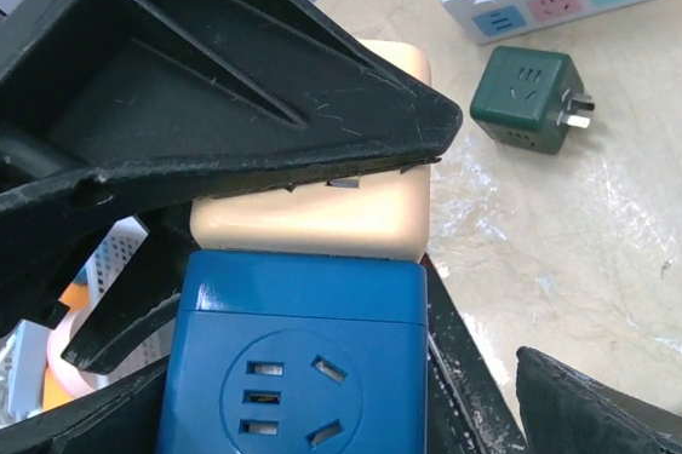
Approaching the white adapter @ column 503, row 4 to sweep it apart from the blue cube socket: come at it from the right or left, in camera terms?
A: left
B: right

A

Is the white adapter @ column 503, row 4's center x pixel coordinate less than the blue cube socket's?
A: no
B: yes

A

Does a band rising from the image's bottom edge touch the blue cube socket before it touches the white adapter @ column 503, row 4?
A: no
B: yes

B

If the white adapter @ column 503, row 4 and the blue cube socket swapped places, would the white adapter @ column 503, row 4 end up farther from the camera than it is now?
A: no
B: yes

A

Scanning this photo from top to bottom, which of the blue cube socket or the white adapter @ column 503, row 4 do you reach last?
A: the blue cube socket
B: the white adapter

A

